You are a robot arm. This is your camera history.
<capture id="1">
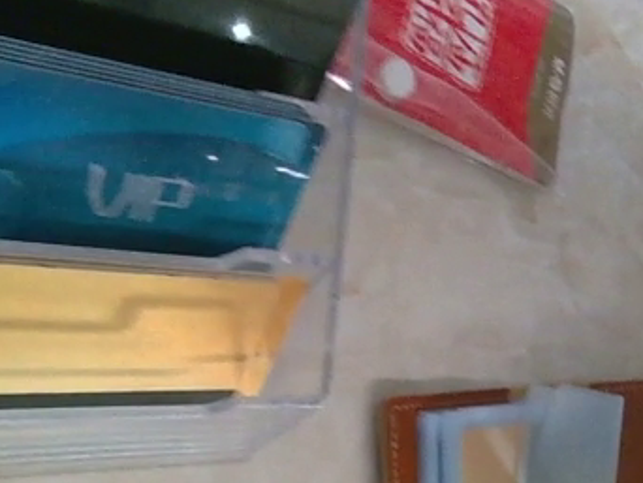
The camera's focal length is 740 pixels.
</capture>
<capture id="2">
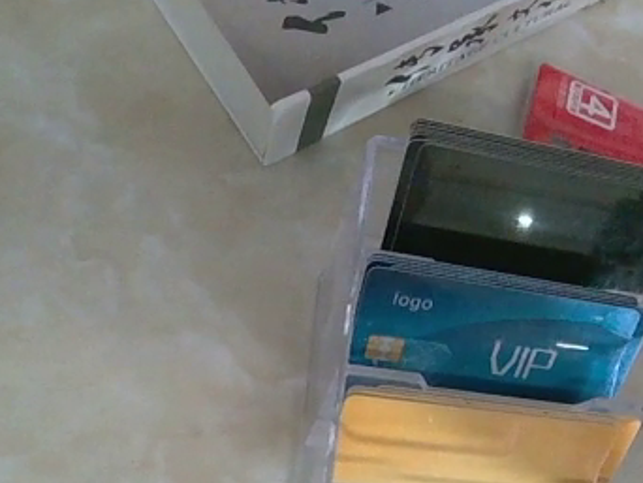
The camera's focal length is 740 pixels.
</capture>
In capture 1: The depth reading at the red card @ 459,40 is 26.0 cm.
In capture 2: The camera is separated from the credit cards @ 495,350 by 21.9 cm.
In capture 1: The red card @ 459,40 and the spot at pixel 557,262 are 9.1 cm apart.
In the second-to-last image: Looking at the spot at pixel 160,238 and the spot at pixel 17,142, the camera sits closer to the spot at pixel 17,142.
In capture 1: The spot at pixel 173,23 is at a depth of 15.8 cm.
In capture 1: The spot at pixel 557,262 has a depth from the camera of 28.3 cm.
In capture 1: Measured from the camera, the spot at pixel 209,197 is 16.8 cm away.
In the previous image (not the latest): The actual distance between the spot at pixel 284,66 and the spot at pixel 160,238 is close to 4.7 cm.
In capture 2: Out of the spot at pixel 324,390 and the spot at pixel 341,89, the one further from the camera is the spot at pixel 341,89.
